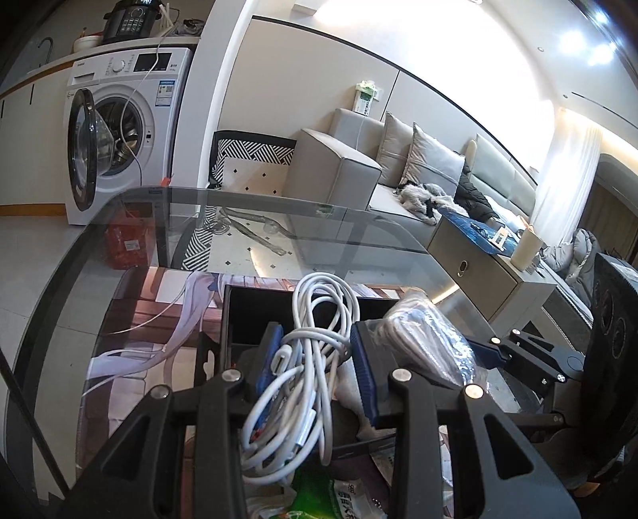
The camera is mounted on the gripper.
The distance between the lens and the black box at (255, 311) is 0.186 m.
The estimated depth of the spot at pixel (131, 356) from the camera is 0.158 m.
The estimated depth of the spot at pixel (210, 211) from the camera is 0.423 m.
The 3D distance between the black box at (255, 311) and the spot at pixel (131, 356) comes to 0.126 m.
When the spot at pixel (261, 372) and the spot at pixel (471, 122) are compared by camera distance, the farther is the spot at pixel (471, 122).
